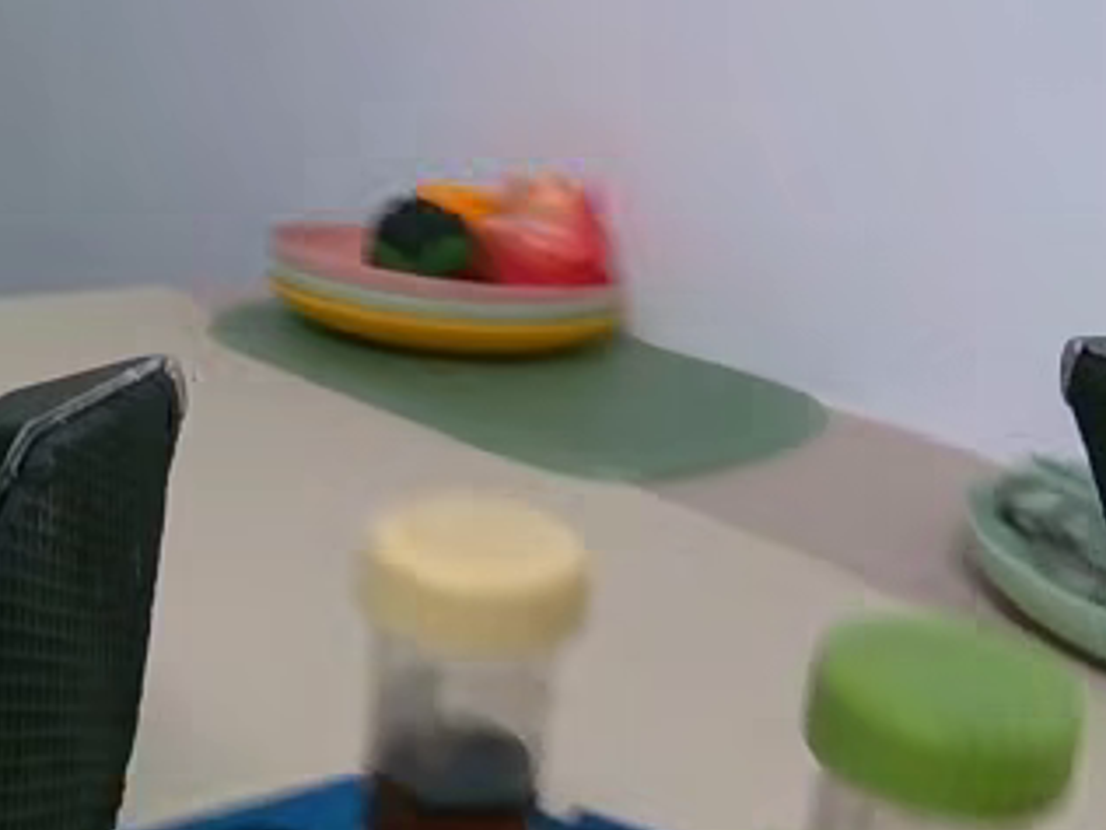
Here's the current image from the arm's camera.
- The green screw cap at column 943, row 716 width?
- 3.1 cm
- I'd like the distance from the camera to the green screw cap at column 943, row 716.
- 16.6 cm
